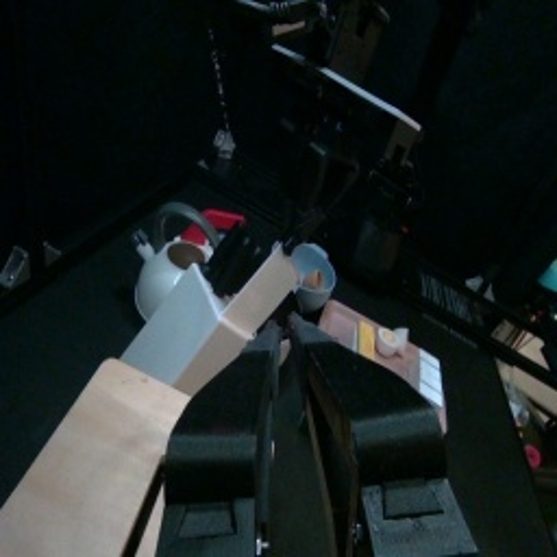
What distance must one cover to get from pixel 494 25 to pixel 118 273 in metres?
0.633

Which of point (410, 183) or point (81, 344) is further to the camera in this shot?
point (410, 183)

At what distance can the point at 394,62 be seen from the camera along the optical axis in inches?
23.93

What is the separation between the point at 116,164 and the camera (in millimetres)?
464

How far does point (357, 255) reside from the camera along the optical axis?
1.975 feet

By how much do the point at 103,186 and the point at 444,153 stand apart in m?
0.568

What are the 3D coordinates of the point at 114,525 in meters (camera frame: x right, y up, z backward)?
(-0.085, -0.094, -0.173)

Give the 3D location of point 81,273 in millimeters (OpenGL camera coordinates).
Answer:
(-240, 7, -411)

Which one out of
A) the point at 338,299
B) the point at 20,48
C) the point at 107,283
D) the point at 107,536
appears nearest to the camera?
the point at 107,536

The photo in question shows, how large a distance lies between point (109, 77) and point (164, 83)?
0.113m

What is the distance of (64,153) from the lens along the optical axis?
0.379 meters

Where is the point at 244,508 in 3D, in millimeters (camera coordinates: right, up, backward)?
(-7, -35, -70)

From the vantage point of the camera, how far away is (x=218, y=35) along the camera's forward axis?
24.35 inches

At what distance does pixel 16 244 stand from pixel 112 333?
116 millimetres

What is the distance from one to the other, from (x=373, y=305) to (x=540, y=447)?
415 millimetres

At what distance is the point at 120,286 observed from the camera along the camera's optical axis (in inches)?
16.57

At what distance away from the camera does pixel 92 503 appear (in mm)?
176

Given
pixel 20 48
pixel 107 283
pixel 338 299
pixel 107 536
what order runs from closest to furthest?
pixel 107 536
pixel 20 48
pixel 107 283
pixel 338 299

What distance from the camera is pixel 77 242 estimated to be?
1.379 ft

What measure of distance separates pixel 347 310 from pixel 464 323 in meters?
0.243

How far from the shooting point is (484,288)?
670 millimetres

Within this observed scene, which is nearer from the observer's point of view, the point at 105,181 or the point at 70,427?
the point at 70,427

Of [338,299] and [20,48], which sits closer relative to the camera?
[20,48]
